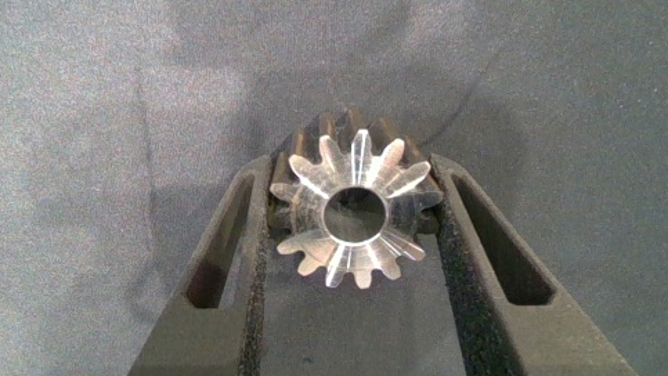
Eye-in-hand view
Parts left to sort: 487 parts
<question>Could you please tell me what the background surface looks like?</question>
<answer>A plain grey surface</answer>
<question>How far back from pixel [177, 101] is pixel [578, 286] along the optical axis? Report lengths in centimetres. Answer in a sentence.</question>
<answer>The camera's distance to pixel [578, 286] is greater than its distance to pixel [177, 101] by 2.8 centimeters.</answer>
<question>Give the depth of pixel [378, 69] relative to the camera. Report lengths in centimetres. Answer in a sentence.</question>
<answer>In this image, the depth of pixel [378, 69] is roughly 12.0 centimeters.</answer>
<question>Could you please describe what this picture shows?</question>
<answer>A shiny metal gear with a round central hole is positioned between two dark gripper fingers, against a plain grey background.</answer>
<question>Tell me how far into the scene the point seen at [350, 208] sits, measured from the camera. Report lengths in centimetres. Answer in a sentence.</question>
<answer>The point seen at [350, 208] has a depth from the camera of 11.1 centimeters.</answer>
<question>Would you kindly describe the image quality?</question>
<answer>The image is somewhat grainy and soft, with bright reflections on the metal and soft shadows behind it.</answer>
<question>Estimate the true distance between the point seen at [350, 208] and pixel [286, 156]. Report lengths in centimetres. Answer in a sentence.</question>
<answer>The 3D distance between the point seen at [350, 208] and pixel [286, 156] comes to 2.1 centimeters.</answer>
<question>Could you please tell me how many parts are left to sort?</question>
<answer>There are 487 parts left to sort.</answer>
